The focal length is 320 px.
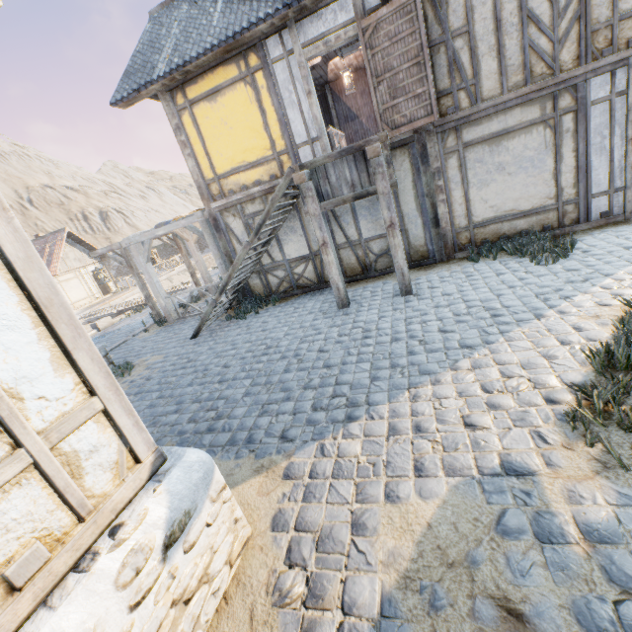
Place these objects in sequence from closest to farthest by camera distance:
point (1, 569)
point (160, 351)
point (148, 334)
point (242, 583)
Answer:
point (1, 569) < point (242, 583) < point (160, 351) < point (148, 334)

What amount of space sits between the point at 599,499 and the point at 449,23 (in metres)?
8.01

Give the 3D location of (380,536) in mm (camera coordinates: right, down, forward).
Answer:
(483, 1647, 2357)

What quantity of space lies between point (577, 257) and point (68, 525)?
767 cm

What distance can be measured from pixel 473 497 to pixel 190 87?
9665mm

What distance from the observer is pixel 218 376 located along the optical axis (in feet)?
19.0

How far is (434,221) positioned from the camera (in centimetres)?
757

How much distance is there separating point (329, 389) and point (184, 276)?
33.2 meters

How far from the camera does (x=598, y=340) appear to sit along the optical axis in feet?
11.7

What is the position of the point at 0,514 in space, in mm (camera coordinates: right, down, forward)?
(-1525, 962, 1527)

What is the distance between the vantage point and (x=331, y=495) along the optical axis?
2.81 metres

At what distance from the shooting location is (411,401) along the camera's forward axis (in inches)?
142

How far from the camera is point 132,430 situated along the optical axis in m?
2.14

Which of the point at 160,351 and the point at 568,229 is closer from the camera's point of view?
the point at 568,229

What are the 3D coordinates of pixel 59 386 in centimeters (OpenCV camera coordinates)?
(-148, 41, 183)

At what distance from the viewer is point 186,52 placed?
6.98 meters

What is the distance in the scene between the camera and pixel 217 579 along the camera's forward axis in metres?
2.29

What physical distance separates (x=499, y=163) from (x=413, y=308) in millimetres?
3956

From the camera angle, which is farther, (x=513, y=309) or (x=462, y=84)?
(x=462, y=84)

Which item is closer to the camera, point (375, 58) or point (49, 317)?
point (49, 317)

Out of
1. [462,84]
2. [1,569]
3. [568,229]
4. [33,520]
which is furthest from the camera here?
[568,229]

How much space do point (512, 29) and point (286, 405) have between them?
796 cm

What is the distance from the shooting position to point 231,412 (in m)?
4.55
